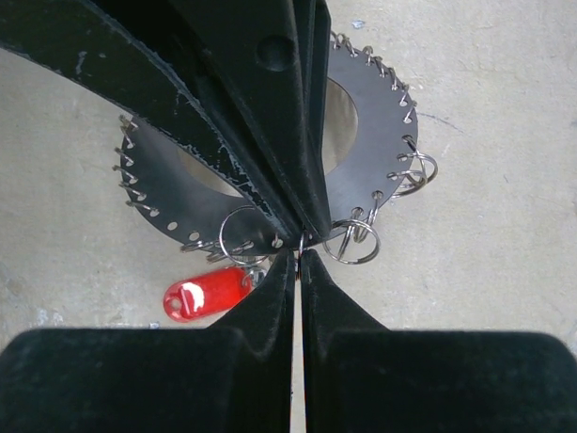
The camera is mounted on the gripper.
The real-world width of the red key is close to 2.1cm.
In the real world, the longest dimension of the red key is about 5.1cm.
